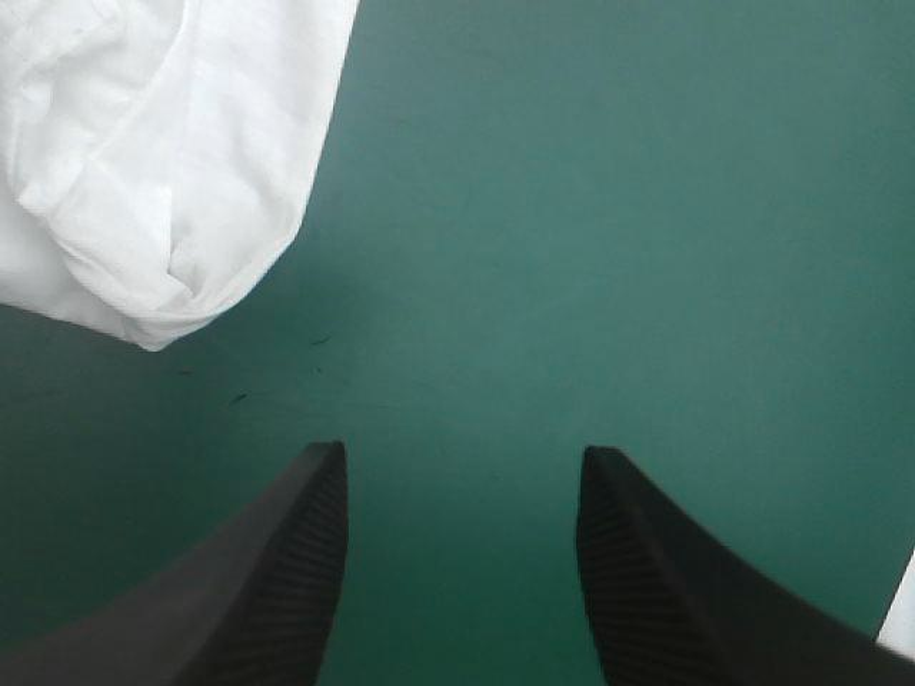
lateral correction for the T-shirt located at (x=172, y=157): left
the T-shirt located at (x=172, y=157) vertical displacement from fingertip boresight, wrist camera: up 3.9 centimetres
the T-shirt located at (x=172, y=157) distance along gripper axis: 12.3 centimetres
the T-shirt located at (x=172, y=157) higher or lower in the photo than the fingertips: higher
